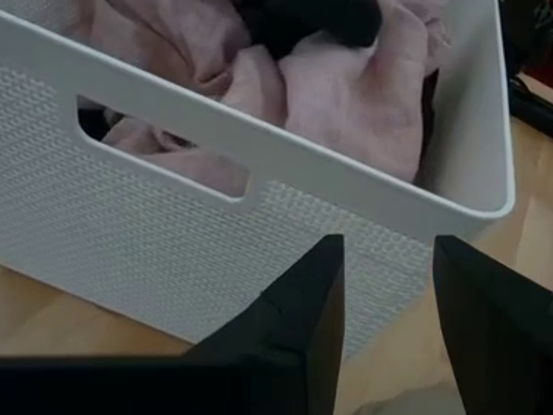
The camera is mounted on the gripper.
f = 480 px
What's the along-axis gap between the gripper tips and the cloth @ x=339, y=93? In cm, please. 16.7 cm.
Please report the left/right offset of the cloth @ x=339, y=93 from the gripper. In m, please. 0.016 m left.
